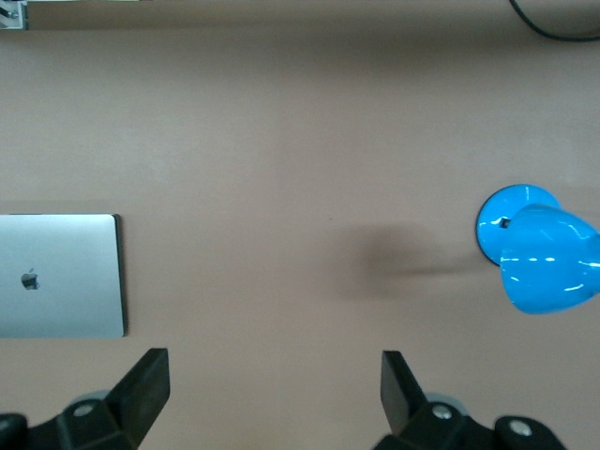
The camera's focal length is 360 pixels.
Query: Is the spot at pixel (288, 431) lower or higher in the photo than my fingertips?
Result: In the photo, the spot at pixel (288, 431) appears lower than the fingertips.
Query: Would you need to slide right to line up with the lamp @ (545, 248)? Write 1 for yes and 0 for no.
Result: 1
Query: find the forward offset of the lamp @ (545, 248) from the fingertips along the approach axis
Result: 18.7 cm more.
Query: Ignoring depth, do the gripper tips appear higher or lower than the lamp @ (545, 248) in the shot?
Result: In the shot, the gripper tips appear lower than the lamp @ (545, 248).
